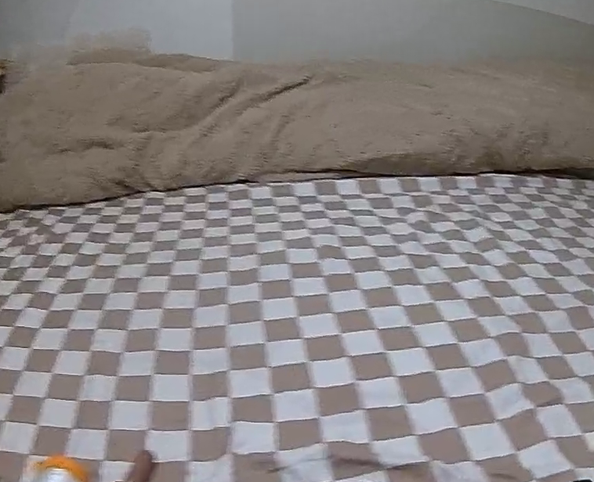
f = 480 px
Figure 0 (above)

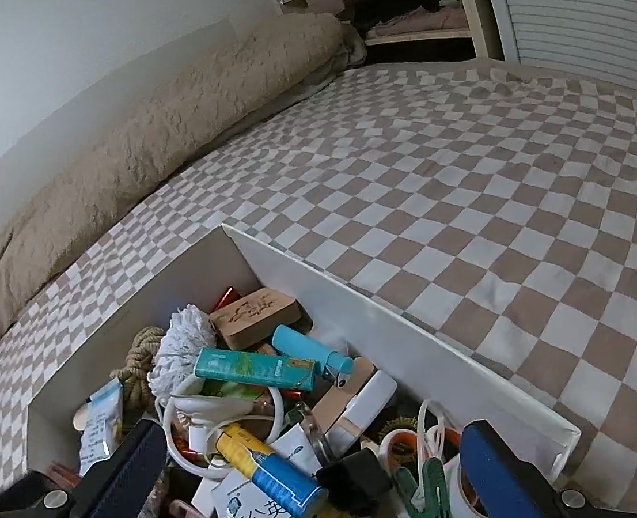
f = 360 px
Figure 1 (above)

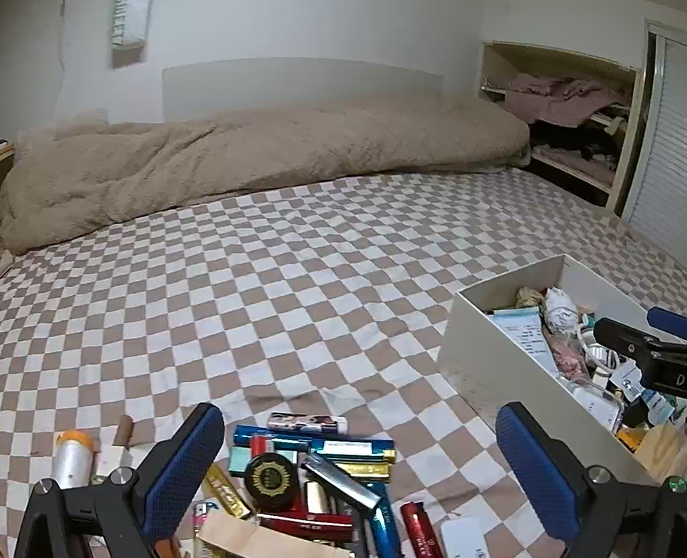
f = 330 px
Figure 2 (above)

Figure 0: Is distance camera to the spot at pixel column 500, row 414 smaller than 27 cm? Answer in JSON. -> {"estimate": false}
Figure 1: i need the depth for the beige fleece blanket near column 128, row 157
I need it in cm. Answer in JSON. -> {"estimate_cm": 79.9}
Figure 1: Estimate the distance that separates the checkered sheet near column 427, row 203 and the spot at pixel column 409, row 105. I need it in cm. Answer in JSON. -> {"estimate_cm": 38.4}
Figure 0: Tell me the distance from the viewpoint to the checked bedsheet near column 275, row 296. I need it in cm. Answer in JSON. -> {"estimate_cm": 56.4}
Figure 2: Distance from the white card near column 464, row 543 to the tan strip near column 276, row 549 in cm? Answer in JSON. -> {"estimate_cm": 15.9}
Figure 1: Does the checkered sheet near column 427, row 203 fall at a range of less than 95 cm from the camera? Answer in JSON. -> {"estimate": true}
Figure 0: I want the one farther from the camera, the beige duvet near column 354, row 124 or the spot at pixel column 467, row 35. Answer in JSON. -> {"estimate": "spot at pixel column 467, row 35"}
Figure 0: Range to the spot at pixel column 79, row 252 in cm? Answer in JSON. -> {"estimate_cm": 69.4}
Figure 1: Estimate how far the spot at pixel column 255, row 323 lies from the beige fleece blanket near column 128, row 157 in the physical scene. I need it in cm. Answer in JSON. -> {"estimate_cm": 76.7}
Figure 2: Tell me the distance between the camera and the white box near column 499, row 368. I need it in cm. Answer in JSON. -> {"estimate_cm": 28.1}
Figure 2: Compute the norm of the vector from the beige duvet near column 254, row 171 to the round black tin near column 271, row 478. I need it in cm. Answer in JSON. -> {"estimate_cm": 78.4}
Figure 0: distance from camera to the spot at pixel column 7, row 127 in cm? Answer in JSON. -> {"estimate_cm": 84.6}
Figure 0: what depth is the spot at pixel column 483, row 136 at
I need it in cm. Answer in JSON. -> {"estimate_cm": 89.5}
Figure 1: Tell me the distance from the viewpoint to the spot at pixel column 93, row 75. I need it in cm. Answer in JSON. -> {"estimate_cm": 90.0}
